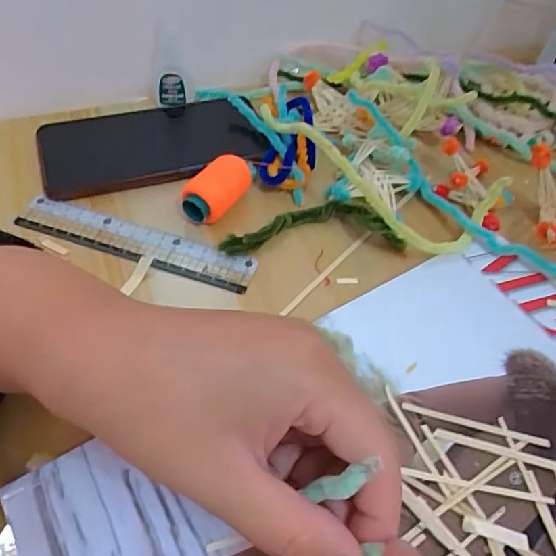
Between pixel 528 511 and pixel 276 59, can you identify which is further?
pixel 276 59

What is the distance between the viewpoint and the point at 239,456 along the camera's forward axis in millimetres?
159

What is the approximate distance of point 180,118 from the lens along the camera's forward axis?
0.409m

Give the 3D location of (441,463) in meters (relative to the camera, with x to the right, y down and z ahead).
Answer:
(0.080, 0.091, 0.246)

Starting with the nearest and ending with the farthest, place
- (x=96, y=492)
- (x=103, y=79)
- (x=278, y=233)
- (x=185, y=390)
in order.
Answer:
1. (x=185, y=390)
2. (x=96, y=492)
3. (x=278, y=233)
4. (x=103, y=79)

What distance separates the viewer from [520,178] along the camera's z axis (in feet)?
1.277

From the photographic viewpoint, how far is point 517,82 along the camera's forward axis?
0.445 metres

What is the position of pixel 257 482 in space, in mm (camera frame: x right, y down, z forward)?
(-7, 65, 159)

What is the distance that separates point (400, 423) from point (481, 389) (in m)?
0.052

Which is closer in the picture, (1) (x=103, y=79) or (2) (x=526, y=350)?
(2) (x=526, y=350)

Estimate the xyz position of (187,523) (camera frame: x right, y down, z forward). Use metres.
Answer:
(-0.040, 0.108, 0.221)

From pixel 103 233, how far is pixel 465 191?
25.6 centimetres

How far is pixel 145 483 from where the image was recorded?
0.228 m

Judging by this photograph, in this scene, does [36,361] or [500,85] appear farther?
[500,85]

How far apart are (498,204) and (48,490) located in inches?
12.70

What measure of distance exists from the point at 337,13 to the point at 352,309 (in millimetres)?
252

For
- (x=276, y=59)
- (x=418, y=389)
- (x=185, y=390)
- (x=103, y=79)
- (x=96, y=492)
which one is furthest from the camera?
(x=276, y=59)

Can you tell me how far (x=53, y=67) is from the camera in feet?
1.189

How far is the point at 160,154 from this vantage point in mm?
421

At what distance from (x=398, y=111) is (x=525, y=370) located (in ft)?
0.864

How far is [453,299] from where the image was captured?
1.017 ft

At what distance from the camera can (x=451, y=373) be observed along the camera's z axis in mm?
277

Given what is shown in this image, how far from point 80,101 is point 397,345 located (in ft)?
1.025
